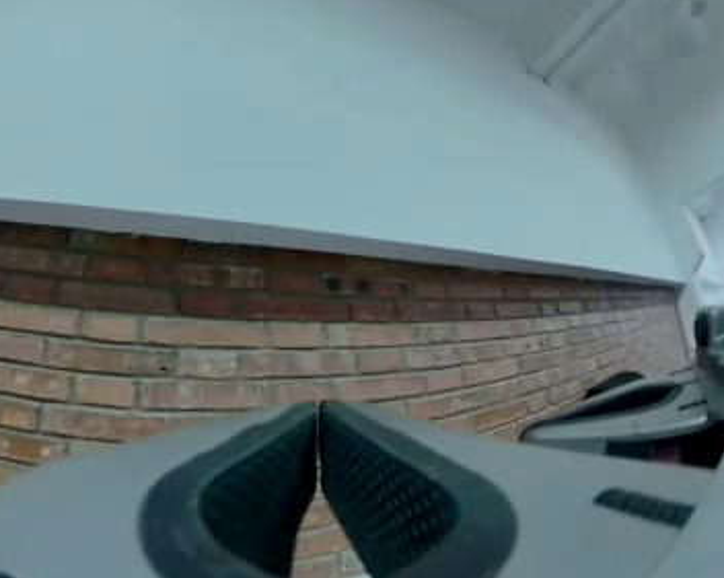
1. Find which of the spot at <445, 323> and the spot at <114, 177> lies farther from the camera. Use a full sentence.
Of the spot at <445, 323> and the spot at <114, 177>, the one farther from the camera is the spot at <445, 323>.
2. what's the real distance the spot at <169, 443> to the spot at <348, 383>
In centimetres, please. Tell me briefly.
Straight-line distance, the spot at <169, 443> to the spot at <348, 383>: 58.0cm.
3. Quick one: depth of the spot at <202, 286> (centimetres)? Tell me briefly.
The spot at <202, 286> sits 54.6cm from the camera.
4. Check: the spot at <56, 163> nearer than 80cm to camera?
yes
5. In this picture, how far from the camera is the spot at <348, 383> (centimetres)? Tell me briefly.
Measured from the camera, the spot at <348, 383> is 63.2cm away.
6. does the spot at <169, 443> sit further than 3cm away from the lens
yes
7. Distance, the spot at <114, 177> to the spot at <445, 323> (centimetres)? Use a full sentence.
The segment joining the spot at <114, 177> and the spot at <445, 323> has a length of 78.5cm.
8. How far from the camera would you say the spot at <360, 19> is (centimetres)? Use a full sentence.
The distance from the camera to the spot at <360, 19> is 89.0cm.
